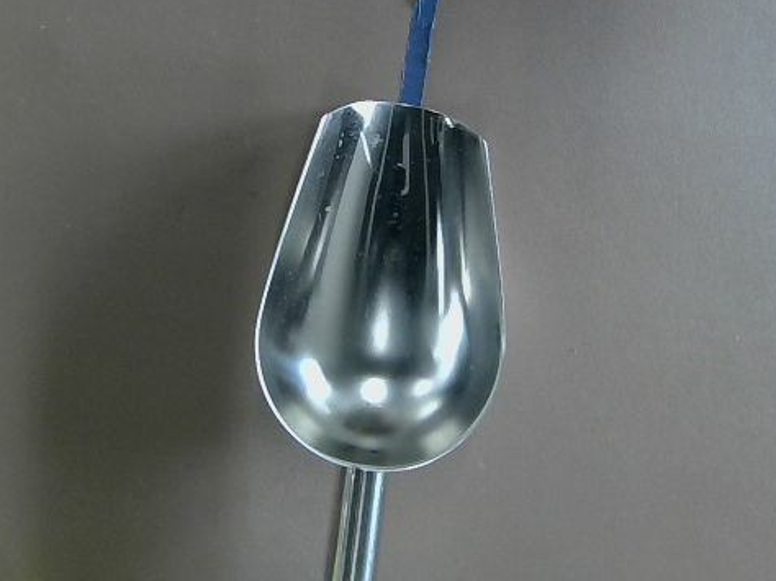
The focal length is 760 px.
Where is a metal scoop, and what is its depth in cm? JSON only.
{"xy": [378, 319], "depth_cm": 30.7}
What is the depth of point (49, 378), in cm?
33.3
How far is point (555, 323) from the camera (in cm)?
33.6
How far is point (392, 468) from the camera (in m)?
0.295
